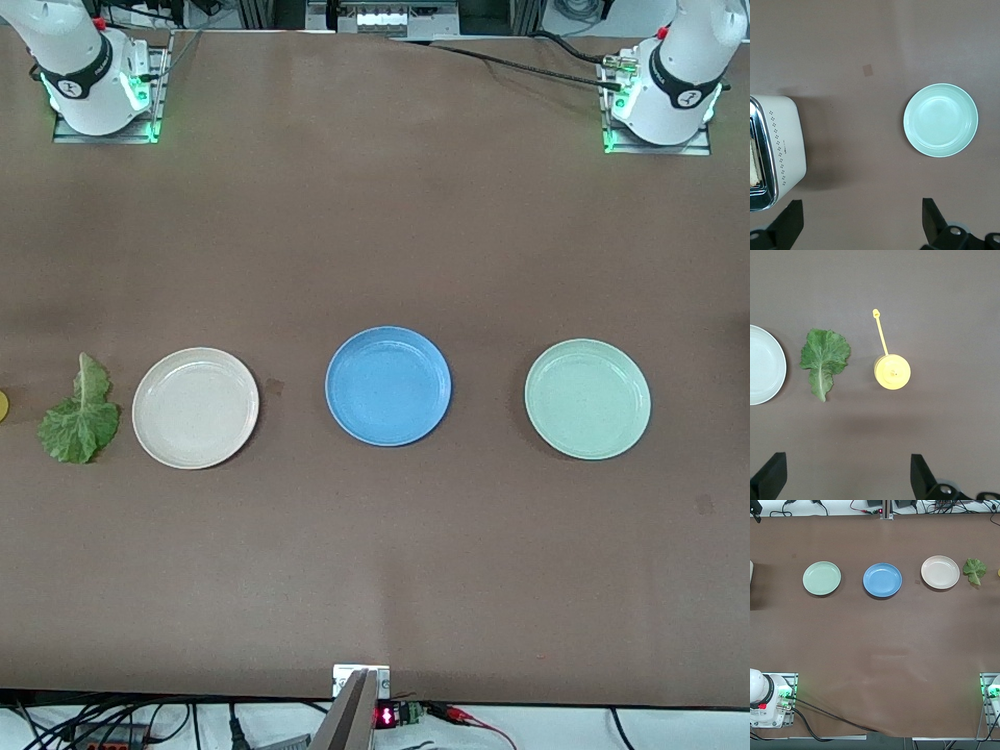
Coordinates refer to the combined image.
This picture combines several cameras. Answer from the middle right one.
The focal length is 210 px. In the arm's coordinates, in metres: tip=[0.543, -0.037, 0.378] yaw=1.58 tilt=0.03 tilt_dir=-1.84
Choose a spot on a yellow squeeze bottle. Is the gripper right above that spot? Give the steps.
Yellow squeeze bottle: pixel (893, 371)
Going straight down, the gripper lands at: (862, 389)
Offset right in the picture ≈ 0.058 m
Offset up in the picture ≈ 0.055 m
Picture right, in the arm's axes = (cos(yaw), sin(yaw)) = (cos(1.58), sin(1.58)) = (-0.009, 1.000)
Picture up, in the arm's axes = (-sin(yaw), cos(yaw)) = (-1.000, -0.009)
Move = offset right × picture right + offset up × picture up = 0.058 × (-0.009, 1.000) + 0.055 × (-1.000, -0.009) = (-0.056, 0.058) m
Goal = tip + move = (0.543, -0.037) + (-0.056, 0.058) = (0.487, 0.021) m
Length of the move = √((-0.056)² + 0.058²) = 0.081 m
Lined up (within 0.02 m)? 0.081 ≥ 0.02, so no
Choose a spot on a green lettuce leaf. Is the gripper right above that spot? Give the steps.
Green lettuce leaf: pixel (824, 361)
Going straight down, the gripper lands at: (862, 389)
Offset right in the picture ≈ -0.090 m
Offset up in the picture ≈ 0.073 m
Picture right, in the arm's axes = (cos(yaw), sin(yaw)) = (cos(1.58), sin(1.58)) = (-0.009, 1.000)
Picture up, in the arm's axes = (-sin(yaw), cos(yaw)) = (-1.000, -0.009)
Move = offset right × picture right + offset up × picture up = -0.090 × (-0.009, 1.000) + 0.073 × (-1.000, -0.009) = (-0.072, -0.091) m
Goal = tip + move = (0.543, -0.037) + (-0.072, -0.091) = (0.471, -0.128) m
Length of the move = √((-0.072)² + (-0.091)²) = 0.116 m
Lined up (within 0.02 m)? 0.116 ≥ 0.02, so no
